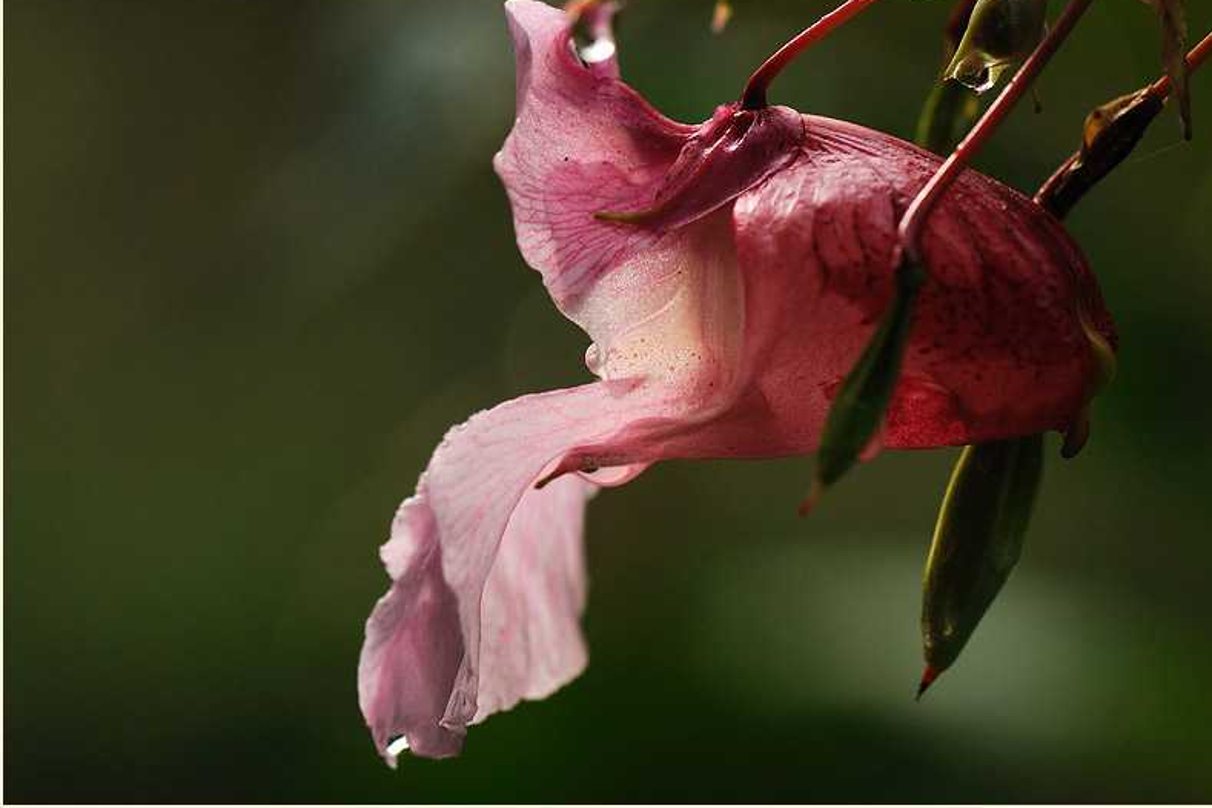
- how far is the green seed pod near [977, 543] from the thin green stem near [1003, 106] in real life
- 2.4 centimeters
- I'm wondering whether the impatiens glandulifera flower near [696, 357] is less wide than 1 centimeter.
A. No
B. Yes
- A.
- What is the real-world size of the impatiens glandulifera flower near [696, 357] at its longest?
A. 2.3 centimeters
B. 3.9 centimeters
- B.
